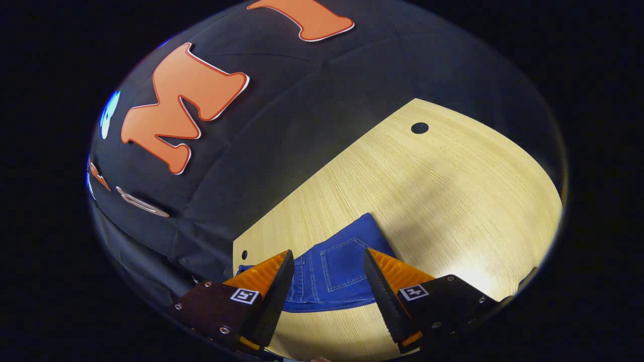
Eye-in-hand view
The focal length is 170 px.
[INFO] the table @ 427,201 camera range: 28.0 centimetres
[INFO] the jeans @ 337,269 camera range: 29.3 centimetres
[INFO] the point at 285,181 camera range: 55.5 centimetres
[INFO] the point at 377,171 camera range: 41.4 centimetres
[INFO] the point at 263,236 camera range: 59.0 centimetres
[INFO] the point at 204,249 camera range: 65.9 centimetres
